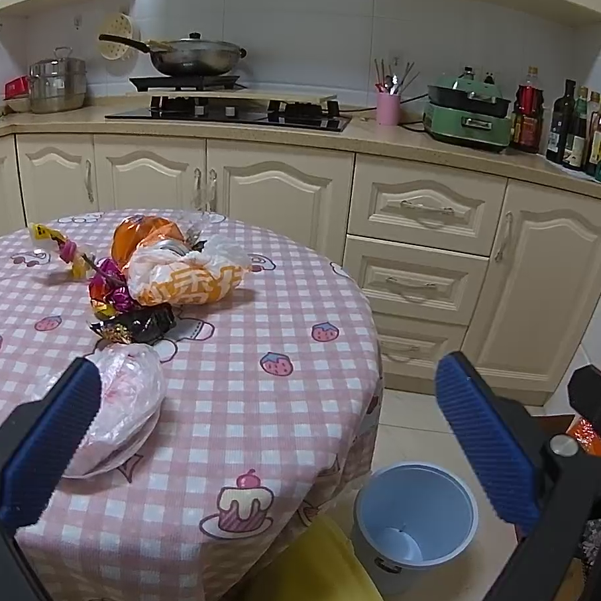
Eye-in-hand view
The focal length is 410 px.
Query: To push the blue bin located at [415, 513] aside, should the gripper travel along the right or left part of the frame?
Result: right
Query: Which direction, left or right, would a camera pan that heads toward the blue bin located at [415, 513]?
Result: right
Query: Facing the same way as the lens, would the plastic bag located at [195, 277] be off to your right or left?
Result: left
